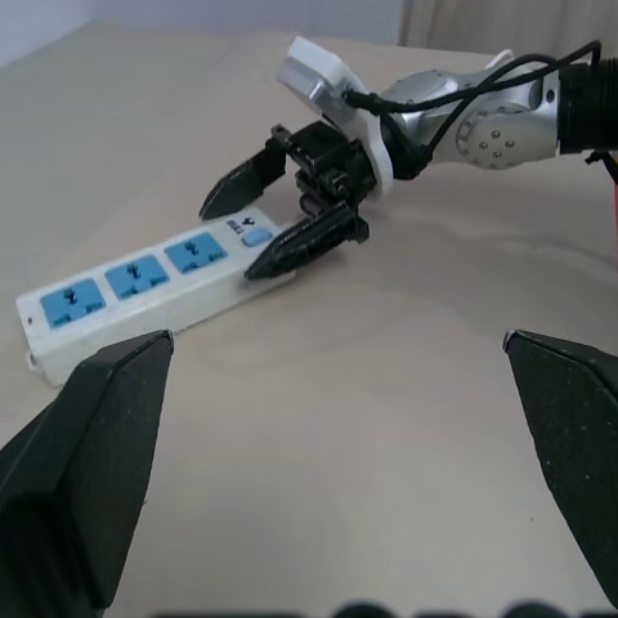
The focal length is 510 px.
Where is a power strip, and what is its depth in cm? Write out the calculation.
Pixel: (179, 282)
Endpoints: (29, 344), (253, 258)
Span in the image = √((253 − 29)² + (344 − 258)²) = 240 px
Real span ≈ 14.8 cm
Distance = focal length × real span ÷ span in the image = 510 × 14.8 ÷ 240 = 31.4 cm
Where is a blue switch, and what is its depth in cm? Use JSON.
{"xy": [256, 237], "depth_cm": 35.4}
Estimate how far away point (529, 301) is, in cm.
34.1
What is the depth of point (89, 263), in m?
0.390
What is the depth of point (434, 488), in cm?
25.2
